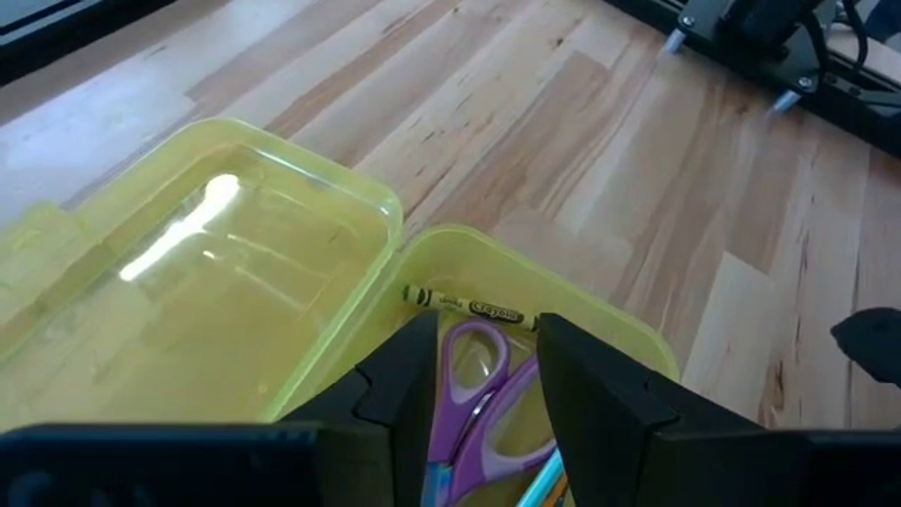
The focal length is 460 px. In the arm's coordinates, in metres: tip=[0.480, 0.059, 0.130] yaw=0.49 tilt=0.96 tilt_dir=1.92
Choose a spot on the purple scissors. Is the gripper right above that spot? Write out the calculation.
Purple scissors: pixel (468, 465)
Going straight down, the gripper lands at: (423, 443)
Gap right in the picture ≈ 0.018 m
Gap up in the picture ≈ -0.011 m
Picture right, in the arm's axes = (cos(yaw), sin(yaw)) = (cos(0.49), sin(0.49)) = (0.882, 0.471)
Picture up, in the arm's axes = (-sin(yaw), cos(yaw)) = (-0.471, 0.882)
Move = gap right × picture right + gap up × picture up = 0.018 × (0.882, 0.471) + (-0.011) × (-0.471, 0.882) = (0.021, -0.001) m
New position = tip + move = (0.480, 0.059) + (0.021, -0.001) = (0.501, 0.058) m
Distance to move = √(0.021² + (-0.001)²) = 0.021 m
Lined up (within 0.02 m)? 0.021 ≥ 0.02, so no
